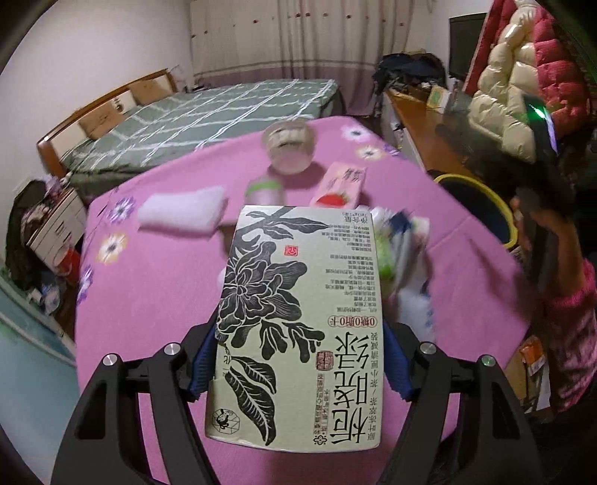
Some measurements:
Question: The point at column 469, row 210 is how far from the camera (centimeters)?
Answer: 47.1 centimeters.

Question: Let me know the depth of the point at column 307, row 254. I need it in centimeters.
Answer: 10.7 centimeters.

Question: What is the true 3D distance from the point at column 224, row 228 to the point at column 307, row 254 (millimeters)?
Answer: 209 millimeters.

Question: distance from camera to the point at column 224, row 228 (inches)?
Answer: 11.4 inches.

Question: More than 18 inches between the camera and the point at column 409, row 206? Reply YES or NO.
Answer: NO.

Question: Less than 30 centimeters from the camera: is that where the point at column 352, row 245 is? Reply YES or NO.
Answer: YES.

